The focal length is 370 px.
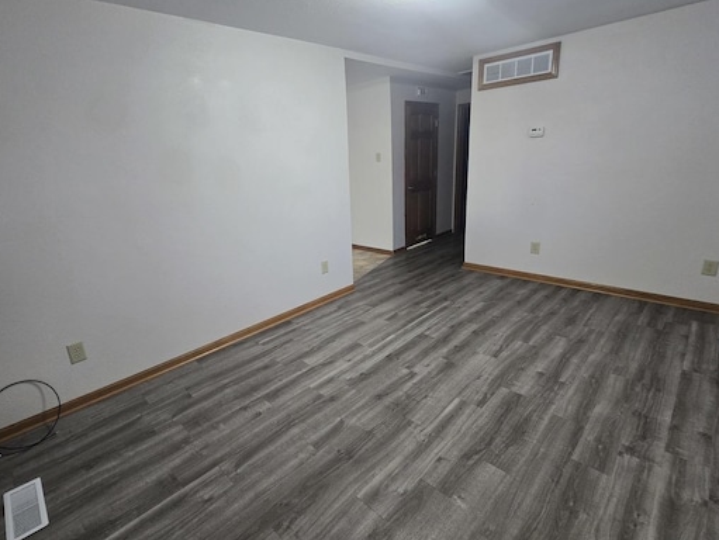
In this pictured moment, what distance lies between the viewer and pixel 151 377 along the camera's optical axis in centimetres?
247

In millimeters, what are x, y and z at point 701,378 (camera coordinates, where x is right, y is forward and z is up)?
(2014, 2431, -644)

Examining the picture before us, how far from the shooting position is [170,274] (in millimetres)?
2487

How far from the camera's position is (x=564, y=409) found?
7.12ft

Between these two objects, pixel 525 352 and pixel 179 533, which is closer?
pixel 179 533

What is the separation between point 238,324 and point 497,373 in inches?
76.5

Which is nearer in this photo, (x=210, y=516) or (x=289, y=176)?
(x=210, y=516)

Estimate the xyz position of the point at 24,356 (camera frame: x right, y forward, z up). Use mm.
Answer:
(-1887, 1952, -485)

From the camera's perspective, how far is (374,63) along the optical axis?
3721 mm

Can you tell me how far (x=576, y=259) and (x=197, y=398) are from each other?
3.62m

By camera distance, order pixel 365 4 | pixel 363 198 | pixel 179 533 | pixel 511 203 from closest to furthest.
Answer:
pixel 179 533, pixel 365 4, pixel 511 203, pixel 363 198

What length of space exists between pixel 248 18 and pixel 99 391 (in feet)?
8.61

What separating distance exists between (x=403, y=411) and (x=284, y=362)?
95 centimetres

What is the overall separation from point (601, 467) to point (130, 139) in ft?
9.92

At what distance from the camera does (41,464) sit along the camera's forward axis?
179cm

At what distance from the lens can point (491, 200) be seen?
4249mm

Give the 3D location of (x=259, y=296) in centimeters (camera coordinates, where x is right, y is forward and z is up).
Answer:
(-86, 310, -22)

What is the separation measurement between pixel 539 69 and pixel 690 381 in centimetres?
283

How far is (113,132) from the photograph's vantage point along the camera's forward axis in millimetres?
2084

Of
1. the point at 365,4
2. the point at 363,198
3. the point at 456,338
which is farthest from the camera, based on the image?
the point at 363,198

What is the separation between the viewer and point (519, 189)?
4031 millimetres

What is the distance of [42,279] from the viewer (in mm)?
1951
